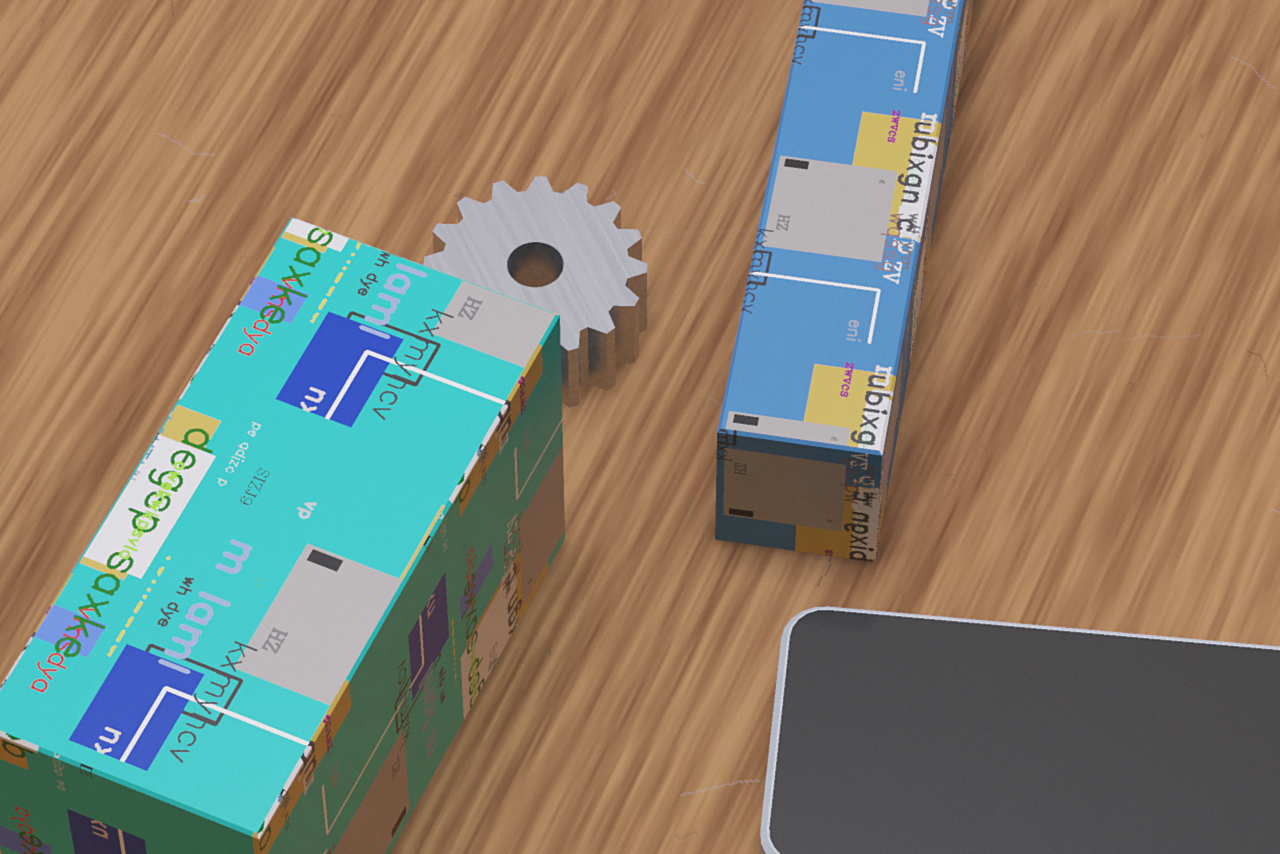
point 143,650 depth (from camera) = 1.12 m.
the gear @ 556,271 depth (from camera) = 1.28 m.
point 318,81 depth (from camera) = 1.33 m.
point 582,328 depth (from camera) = 1.26 m.
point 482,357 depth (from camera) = 1.17 m.
